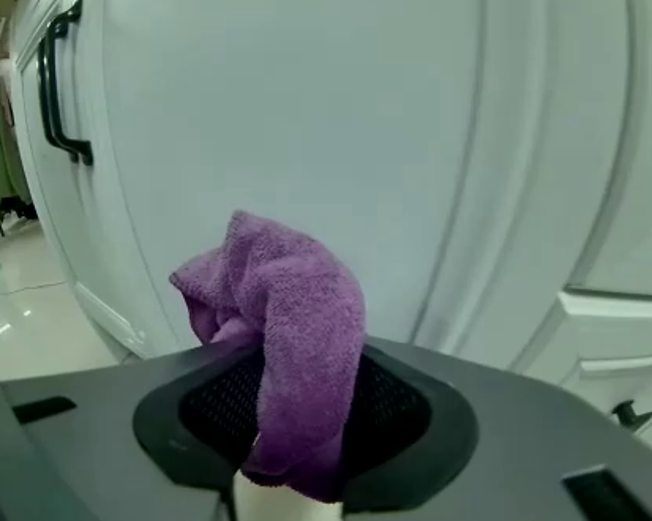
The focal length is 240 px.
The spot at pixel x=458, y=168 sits 6.3 cm from the camera.
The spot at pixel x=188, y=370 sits 7.0 cm from the camera.
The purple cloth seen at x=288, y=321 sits 8.4 cm from the camera.
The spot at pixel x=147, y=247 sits 13.7 cm from the camera.
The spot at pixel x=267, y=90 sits 6.6 cm from the camera.
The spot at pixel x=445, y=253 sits 7.8 cm from the camera.
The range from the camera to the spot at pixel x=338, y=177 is 7.6 cm.
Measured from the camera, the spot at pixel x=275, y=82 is 6.4 cm away.
